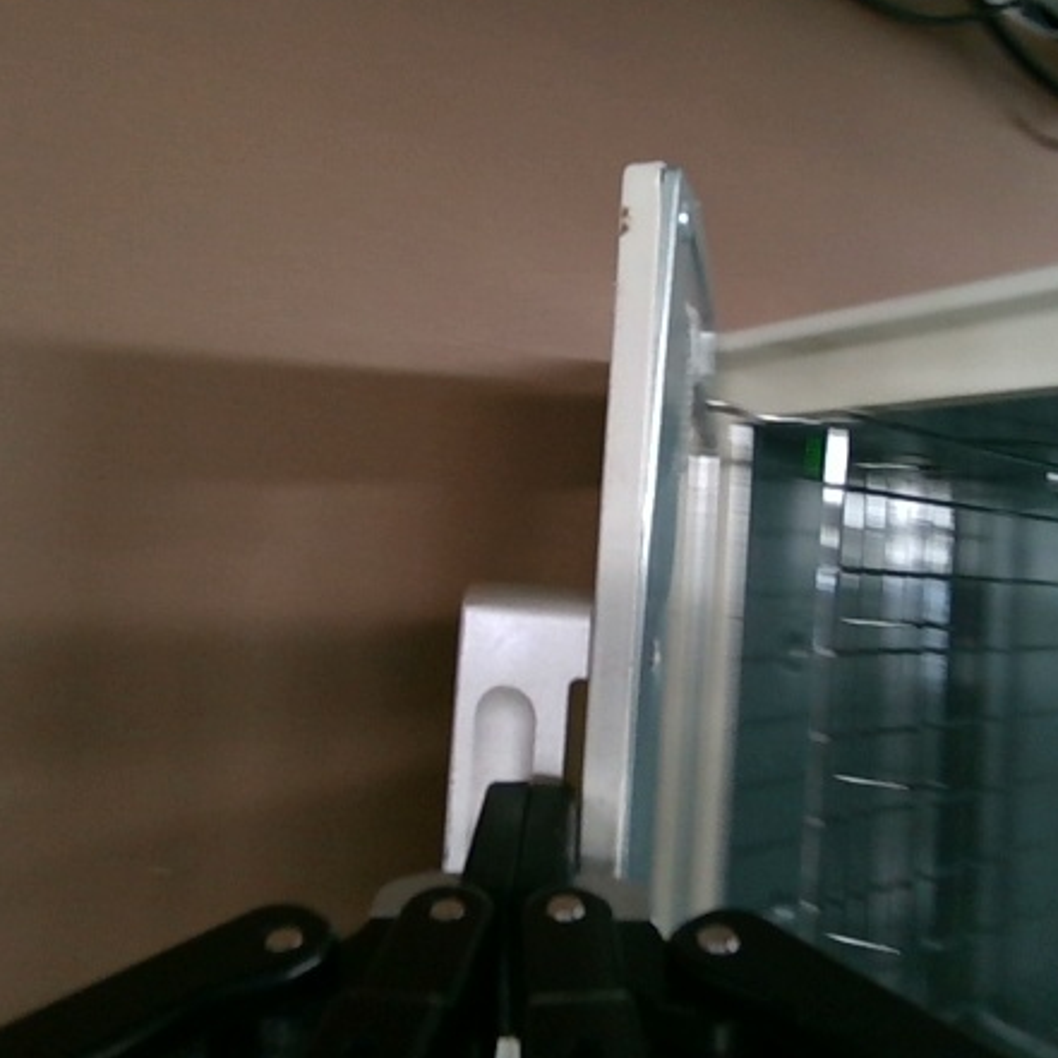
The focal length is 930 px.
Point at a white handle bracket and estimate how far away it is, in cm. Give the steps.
Location: (517, 706)
Edges: (455, 727), (567, 736)
Apparent size = √((567 - 455)² + (736 - 727)²) = 112 px
Real size ≈ 2.1 cm
Distance = focal length · real size / apparent size = 930 · 2.1 / 112 = 17.4 cm
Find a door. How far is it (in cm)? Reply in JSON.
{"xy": [653, 524], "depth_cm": 14.2}
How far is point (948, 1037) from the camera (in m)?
0.086
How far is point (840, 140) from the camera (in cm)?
43.3
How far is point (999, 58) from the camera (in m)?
0.530
